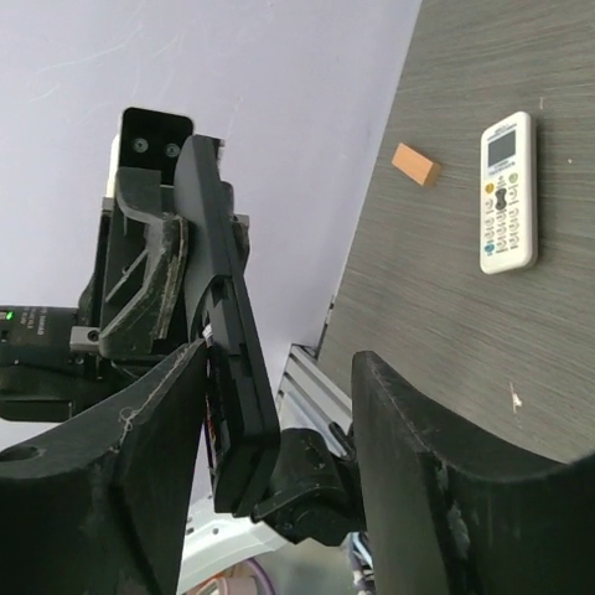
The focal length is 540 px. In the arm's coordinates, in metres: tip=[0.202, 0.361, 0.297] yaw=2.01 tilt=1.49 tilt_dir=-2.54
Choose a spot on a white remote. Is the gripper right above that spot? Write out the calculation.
White remote: at (510, 143)
Where the gripper would land: (277, 359)
Offset right in the picture ~ -0.086 m, ignoring height (the point only appears right of the landing spot because of the viewpoint)
Offset up in the picture ~ 0.267 m
Picture right, in the arm's axes = (cos(yaw), sin(yaw)) = (cos(2.01), sin(2.01)) = (-0.425, 0.905)
Picture up, in the arm's axes = (-sin(yaw), cos(yaw)) = (-0.905, -0.425)
Move = offset right * picture right + offset up * picture up = -0.086 * (-0.425, 0.905) + 0.267 * (-0.905, -0.425) = (-0.205, -0.191) m
Goal = tip + move = (0.202, 0.361) + (-0.205, -0.191) = (-0.003, 0.170) m
Length of the move = sqrt((-0.205)**2 + (-0.191)**2) = 0.280 m
Lined up (within 0.02 m)? 0.280 >= 0.02, so no
